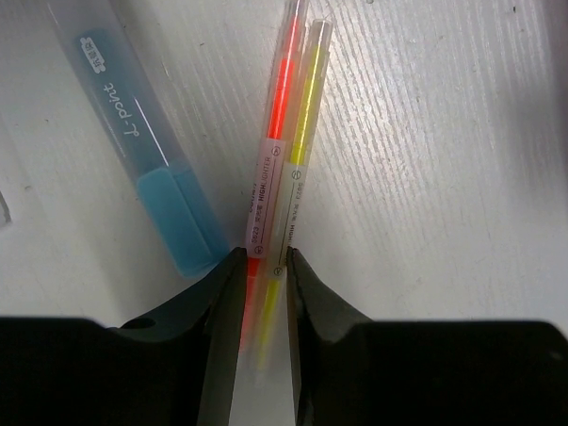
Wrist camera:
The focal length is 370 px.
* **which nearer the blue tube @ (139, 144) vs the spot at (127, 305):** the blue tube @ (139, 144)
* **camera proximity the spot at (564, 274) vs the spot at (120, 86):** the spot at (120, 86)
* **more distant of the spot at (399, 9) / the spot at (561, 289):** the spot at (561, 289)
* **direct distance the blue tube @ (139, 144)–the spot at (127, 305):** 3 in
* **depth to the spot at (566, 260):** 6 in
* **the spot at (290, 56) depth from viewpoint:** 6 in
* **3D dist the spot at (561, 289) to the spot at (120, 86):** 8 in
